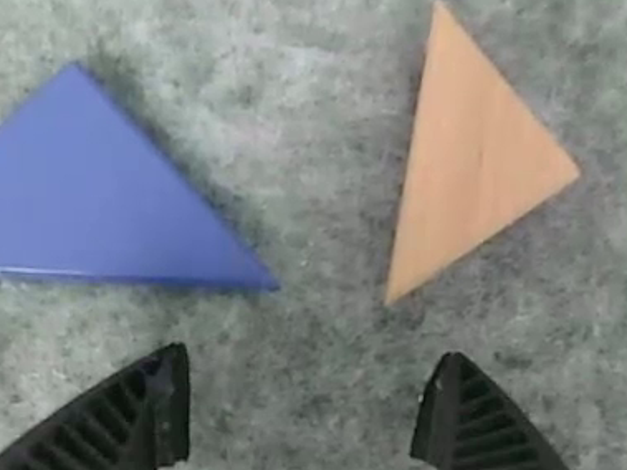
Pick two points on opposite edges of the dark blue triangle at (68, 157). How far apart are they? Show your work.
Real size ≈ 3.3 cm
Opposite edges: (62, 279), (73, 64)
Apparent size = √((73 − 62)² + (279 − 64)²) = 215 px
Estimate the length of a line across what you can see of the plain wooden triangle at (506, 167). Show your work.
Real size ≈ 2.5 cm
Opposite edges: (409, 151), (574, 179)
Apparent size = √((574 − 409)² + (179 − 151)²) = 167 px
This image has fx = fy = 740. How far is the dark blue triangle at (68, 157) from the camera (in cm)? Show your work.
Depth = focal length × real size ÷ apparent size = 740 × 3.3 ÷ 215 = 11.4 cm
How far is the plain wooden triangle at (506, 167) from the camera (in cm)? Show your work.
Depth = focal length × real size ÷ apparent size = 740 × 2.5 ÷ 167 = 11.1 cm
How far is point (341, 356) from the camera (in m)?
0.125
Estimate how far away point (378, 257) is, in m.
0.124
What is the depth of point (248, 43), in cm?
12.1
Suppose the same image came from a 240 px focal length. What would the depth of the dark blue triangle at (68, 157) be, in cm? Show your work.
Depth = focal length × real size ÷ apparent size = 240 × 3.3 ÷ 215 = 3.7 cm
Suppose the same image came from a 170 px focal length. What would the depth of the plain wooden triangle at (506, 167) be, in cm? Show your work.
Depth = focal length × real size ÷ apparent size = 170 × 2.5 ÷ 167 = 2.5 cm
